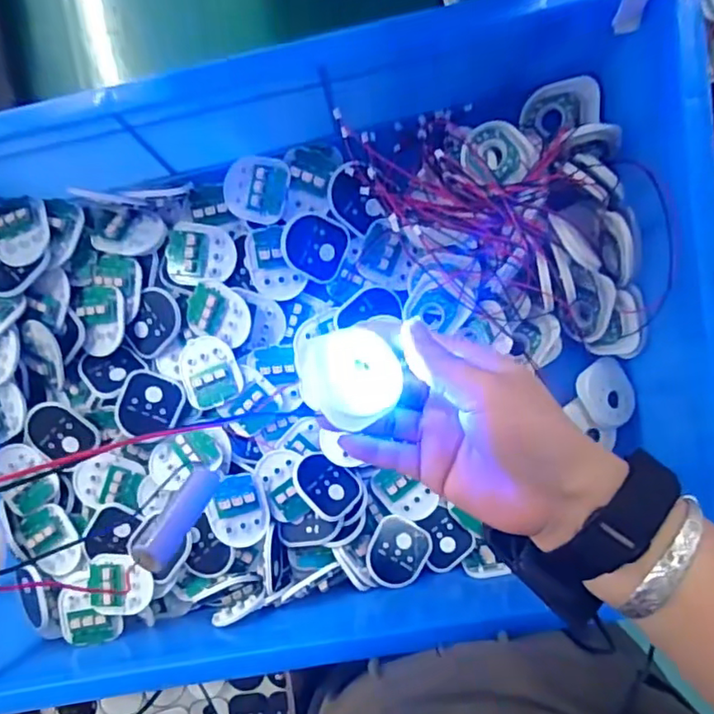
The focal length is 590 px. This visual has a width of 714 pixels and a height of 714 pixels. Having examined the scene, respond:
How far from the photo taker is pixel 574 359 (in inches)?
20.02

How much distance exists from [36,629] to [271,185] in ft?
1.373

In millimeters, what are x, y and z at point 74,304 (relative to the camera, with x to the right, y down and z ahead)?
(-241, -40, 506)

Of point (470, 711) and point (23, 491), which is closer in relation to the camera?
point (470, 711)

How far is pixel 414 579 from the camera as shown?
0.488 metres

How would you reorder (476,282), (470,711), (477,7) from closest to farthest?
(470,711) < (477,7) < (476,282)

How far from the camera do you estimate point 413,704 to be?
33.0 cm

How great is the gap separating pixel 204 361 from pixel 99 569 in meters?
0.194

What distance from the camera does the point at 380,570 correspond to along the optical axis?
18.76 inches

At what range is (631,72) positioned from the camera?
1.514ft

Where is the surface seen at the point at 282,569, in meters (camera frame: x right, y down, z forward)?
(-0.066, 0.189, 0.491)

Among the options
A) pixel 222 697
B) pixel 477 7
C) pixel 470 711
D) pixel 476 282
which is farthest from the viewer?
pixel 222 697

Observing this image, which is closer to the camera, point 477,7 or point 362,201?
point 477,7

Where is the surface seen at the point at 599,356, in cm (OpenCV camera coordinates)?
(20.0, 0.5, 50.5)

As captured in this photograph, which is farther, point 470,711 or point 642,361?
point 642,361

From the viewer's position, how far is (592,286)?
1.583 feet

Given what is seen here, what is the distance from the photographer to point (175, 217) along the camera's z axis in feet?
1.720

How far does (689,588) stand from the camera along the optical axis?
0.869 feet

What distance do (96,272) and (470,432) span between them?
38.1 centimetres

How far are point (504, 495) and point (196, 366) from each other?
30.7 cm

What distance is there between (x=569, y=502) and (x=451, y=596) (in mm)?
265

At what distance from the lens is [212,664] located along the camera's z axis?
17.86 inches

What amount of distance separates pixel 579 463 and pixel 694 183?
0.797ft
